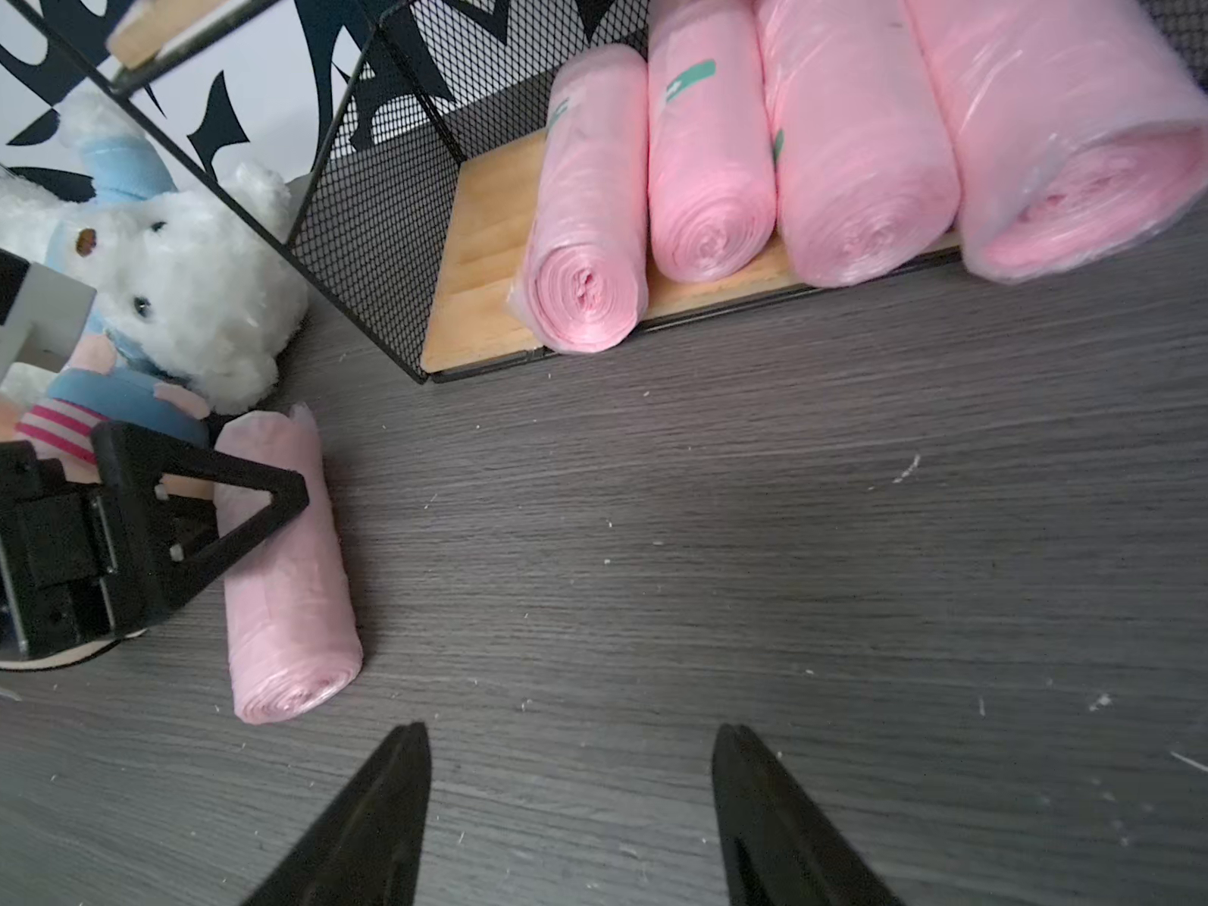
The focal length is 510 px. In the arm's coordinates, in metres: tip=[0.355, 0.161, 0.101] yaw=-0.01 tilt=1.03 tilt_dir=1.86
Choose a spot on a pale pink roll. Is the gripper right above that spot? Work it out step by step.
Pale pink roll: at (1093, 140)
Where the gripper would land: (697, 755)
Gap right in the picture ≈ 0.129 m
Gap up in the picture ≈ 0.128 m
Picture right, in the arm's axes = (cos(yaw), sin(yaw)) = (cos(-0.01), sin(-0.01)) = (1.000, -0.010)
Picture up, in the arm's axes = (-sin(yaw), cos(yaw)) = (0.010, 1.000)
Move = gap right × picture right + gap up × picture up = 0.129 × (1.000, -0.010) + 0.128 × (0.010, 1.000) = (0.130, 0.127) m
Goal = tip + move = (0.355, 0.161) + (0.130, 0.127) = (0.485, 0.288) m
Length of the move = √(0.130² + 0.127²) = 0.182 m
Lined up (within 0.02 m)? 0.182 ≥ 0.02, so no
